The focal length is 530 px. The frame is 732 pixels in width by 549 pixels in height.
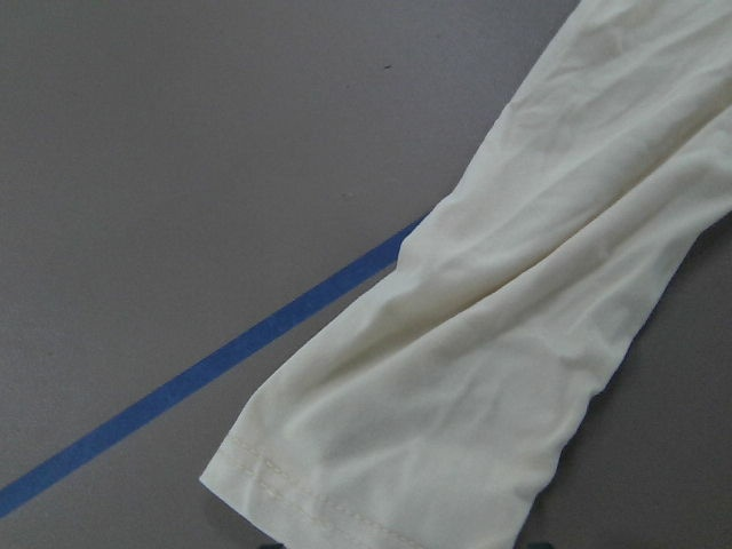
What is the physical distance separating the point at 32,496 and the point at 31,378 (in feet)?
0.156

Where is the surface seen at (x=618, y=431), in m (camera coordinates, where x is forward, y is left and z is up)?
(0.179, -0.085, -0.052)

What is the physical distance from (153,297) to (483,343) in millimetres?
137

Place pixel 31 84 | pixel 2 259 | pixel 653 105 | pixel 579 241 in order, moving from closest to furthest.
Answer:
1. pixel 579 241
2. pixel 653 105
3. pixel 2 259
4. pixel 31 84

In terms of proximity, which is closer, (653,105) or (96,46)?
(653,105)

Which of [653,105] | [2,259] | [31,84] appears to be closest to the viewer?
[653,105]

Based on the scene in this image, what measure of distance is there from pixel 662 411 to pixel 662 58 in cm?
14.9

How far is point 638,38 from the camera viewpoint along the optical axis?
0.231m

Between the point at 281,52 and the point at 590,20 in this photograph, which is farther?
the point at 281,52

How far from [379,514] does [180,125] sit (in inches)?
7.76

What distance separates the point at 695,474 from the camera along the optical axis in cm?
17.1

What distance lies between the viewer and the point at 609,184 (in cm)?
20.6

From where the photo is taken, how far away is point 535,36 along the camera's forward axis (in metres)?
0.244

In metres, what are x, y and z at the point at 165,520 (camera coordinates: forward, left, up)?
(0.191, 0.073, -0.088)

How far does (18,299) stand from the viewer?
0.236 metres

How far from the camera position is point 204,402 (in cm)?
20.5

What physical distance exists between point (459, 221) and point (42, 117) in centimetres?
22.3

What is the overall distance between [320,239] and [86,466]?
12.6 centimetres

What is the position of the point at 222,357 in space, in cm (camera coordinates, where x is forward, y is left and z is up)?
(21.1, 5.7, -3.2)

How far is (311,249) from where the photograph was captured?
0.728ft

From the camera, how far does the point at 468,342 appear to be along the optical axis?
19.3 cm

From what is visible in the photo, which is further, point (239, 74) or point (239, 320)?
point (239, 74)

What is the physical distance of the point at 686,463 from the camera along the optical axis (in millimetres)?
172
